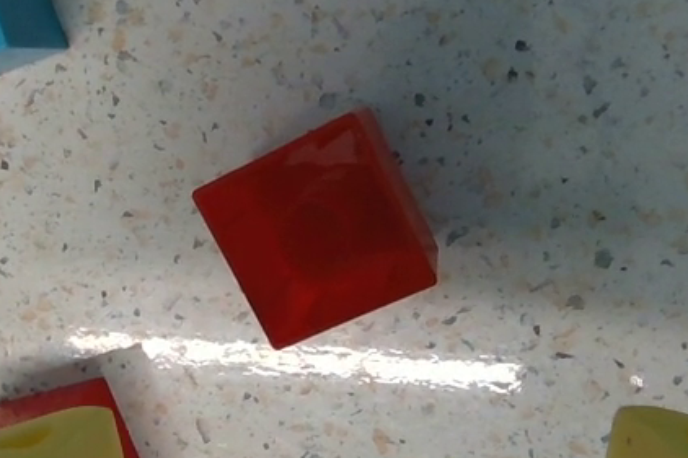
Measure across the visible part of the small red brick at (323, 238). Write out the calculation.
Physical span: about 3.2 cm
Endpoints: (278, 147), (361, 313)
Span in pixels = sqrt((361 - 278)^2 + (313 - 147)^2) = 186 px
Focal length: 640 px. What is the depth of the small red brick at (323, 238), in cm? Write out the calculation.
Depth = focal length * physical span / span in pixels = 640 * 3.2 / 186 = 11.0 cm
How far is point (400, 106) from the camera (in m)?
0.124
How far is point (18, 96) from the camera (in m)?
0.135
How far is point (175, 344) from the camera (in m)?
0.142
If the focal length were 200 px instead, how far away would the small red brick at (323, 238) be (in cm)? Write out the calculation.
Depth = focal length * physical span / span in pixels = 200 * 3.2 / 186 = 3.4 cm
